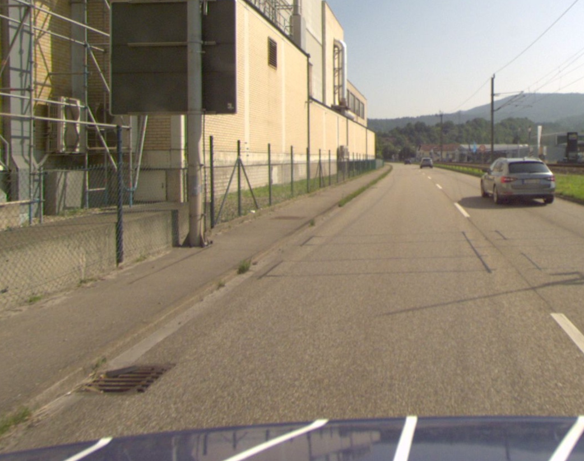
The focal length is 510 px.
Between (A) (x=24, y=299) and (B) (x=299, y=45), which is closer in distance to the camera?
(A) (x=24, y=299)

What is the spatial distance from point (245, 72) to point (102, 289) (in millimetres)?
13265

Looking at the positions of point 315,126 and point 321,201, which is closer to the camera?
point 321,201

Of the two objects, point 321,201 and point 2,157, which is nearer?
point 2,157

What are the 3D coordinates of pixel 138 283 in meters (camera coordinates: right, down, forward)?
(-1.87, 0.65, 7.55)

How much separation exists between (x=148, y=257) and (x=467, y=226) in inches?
277

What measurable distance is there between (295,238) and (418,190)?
14.9m

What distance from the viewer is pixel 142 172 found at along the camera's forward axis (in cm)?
1496

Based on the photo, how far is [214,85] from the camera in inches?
358

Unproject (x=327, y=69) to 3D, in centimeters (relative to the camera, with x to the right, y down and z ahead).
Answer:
(333, -1387, 4311)

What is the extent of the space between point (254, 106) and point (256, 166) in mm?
2292

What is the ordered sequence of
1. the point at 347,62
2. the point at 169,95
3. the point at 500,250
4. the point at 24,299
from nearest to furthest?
1. the point at 24,299
2. the point at 500,250
3. the point at 169,95
4. the point at 347,62

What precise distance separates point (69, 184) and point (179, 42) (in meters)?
6.15

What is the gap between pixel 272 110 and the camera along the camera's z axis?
72.2 ft

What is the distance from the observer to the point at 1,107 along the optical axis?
490 inches

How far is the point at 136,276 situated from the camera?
318 inches

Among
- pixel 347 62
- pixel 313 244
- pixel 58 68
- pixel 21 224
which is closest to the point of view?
pixel 313 244

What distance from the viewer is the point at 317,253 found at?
31.0ft

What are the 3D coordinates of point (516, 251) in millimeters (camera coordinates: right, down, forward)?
(3947, 405, 8396)

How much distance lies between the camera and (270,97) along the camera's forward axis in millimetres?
21903

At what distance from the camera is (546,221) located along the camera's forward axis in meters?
11.6

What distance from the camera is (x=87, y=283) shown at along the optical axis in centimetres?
715

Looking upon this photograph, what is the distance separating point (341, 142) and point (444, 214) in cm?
2619
